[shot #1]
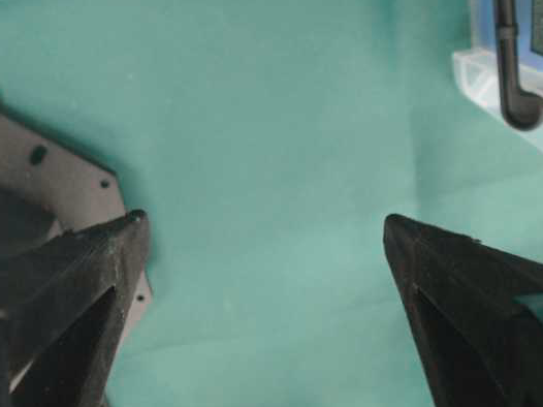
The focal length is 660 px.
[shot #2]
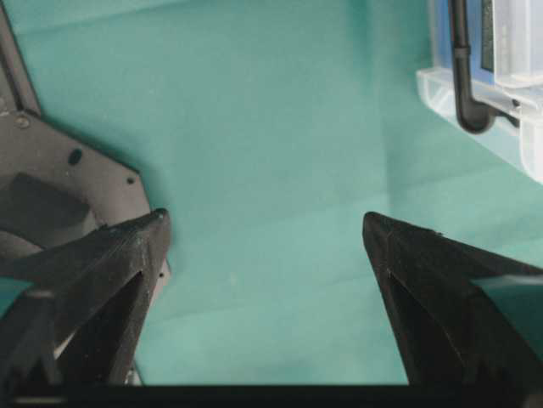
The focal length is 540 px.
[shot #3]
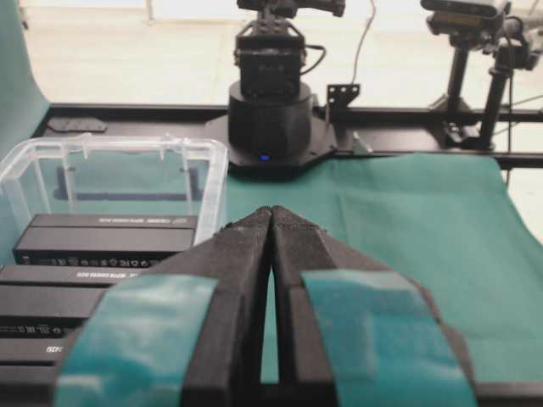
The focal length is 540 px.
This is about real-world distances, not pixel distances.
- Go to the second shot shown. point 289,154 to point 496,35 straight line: 19.7 cm
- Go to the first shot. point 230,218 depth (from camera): 43.0 cm
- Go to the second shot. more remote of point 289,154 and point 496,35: Point 289,154
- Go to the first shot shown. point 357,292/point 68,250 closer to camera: Point 68,250
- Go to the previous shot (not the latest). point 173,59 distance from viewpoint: 37.7 cm
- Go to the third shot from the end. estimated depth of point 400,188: 43.6 cm
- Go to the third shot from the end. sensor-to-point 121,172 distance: 40.7 cm
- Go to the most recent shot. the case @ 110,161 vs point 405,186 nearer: The case @ 110,161
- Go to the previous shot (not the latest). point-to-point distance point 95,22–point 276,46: 12.3 cm
